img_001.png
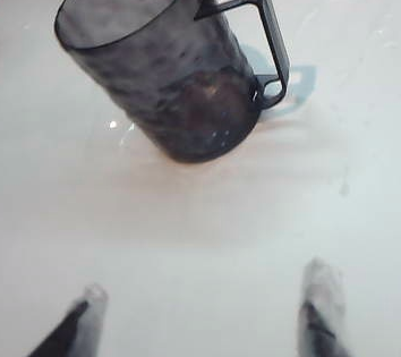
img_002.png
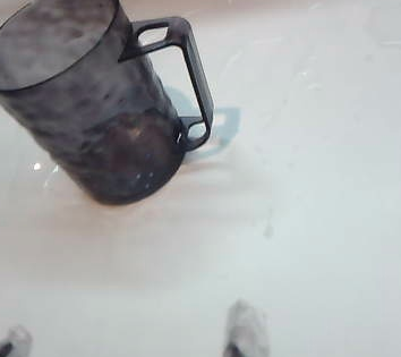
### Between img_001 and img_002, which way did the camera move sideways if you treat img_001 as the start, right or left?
right

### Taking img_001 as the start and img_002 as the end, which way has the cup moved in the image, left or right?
left

